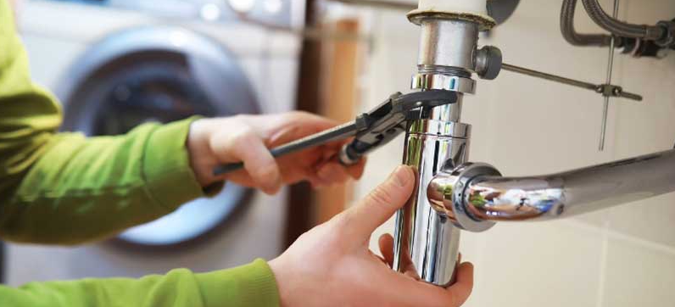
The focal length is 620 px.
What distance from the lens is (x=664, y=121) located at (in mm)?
406

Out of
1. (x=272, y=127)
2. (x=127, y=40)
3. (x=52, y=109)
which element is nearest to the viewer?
(x=272, y=127)

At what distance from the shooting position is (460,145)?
337mm

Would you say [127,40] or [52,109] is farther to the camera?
[127,40]

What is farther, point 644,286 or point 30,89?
point 30,89

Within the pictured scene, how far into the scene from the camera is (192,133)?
24.8 inches

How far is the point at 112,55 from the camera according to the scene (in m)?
1.19

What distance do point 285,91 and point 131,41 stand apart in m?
0.32

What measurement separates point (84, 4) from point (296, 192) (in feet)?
1.87

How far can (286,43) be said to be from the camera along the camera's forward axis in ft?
4.21

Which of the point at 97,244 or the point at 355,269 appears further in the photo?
the point at 97,244

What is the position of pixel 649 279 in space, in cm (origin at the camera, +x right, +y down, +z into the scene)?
(21, 9, 42)

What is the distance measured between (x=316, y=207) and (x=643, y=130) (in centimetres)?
92

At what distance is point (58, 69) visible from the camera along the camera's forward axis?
3.95ft

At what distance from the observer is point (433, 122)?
0.33m

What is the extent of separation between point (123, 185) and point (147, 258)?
0.63 m

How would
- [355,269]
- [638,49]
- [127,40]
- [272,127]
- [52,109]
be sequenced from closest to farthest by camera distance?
[355,269]
[638,49]
[272,127]
[52,109]
[127,40]

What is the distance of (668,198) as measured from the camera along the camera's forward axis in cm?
40

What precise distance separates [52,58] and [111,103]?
0.14 m

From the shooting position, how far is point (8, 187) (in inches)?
26.3

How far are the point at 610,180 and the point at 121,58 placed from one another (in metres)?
1.07

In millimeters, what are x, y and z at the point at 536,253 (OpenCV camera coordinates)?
(169, 86, 526)

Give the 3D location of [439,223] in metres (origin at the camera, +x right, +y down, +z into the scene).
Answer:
(0.05, 0.04, 0.33)
